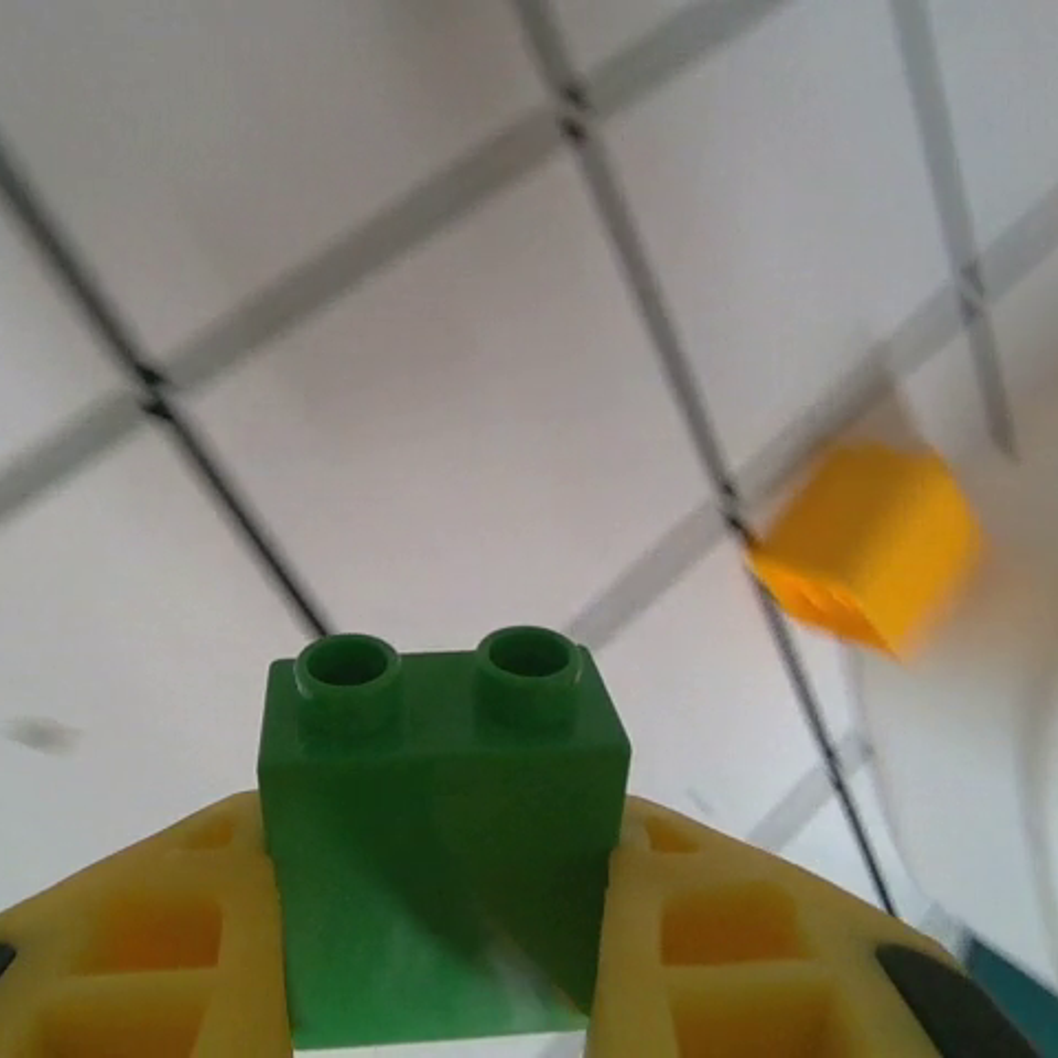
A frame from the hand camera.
- Rotate this image 180 degrees: would the yellow brick near (867,552) then appear higher than the green lego near (441,792)?
= no
- Viewing this photo upside down, on which side of the yellow brick near (867,552) does the green lego near (441,792) appear: right or left?
= right
- If columns are counted from the image's right edge, is the yellow brick near (867,552)'s column number minus the green lego near (441,792)'s positive or negative?
= negative
- If both were the same real size, which would look bigger in the photo: the yellow brick near (867,552) or the green lego near (441,792)?
= the green lego
